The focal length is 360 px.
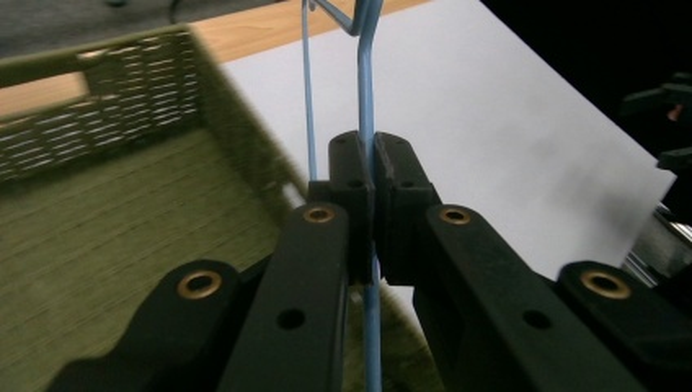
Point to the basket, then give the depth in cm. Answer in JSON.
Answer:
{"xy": [98, 213], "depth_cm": 30.3}

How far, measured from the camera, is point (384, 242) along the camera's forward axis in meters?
0.09

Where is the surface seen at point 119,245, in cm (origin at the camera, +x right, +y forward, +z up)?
(-19.0, 29.5, -4.1)

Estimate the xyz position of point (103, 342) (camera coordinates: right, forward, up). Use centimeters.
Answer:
(-18.0, 26.0, -10.8)

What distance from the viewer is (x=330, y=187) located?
9.1 cm

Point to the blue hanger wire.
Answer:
(364, 90)

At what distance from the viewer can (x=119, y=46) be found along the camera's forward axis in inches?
10.33

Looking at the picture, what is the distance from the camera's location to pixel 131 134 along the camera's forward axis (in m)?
0.34

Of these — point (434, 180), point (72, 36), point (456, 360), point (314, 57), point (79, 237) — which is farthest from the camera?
point (72, 36)

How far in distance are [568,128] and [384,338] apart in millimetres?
501

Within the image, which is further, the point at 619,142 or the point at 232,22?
the point at 619,142

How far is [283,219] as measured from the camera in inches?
12.71

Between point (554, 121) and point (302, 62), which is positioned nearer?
point (302, 62)

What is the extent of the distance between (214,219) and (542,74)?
1.989 ft

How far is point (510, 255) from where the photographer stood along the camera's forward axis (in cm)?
6.8

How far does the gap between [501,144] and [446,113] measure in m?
0.09

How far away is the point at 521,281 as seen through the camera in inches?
2.40

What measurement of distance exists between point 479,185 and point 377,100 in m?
0.17

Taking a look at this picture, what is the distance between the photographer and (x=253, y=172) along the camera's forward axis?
1.058 feet
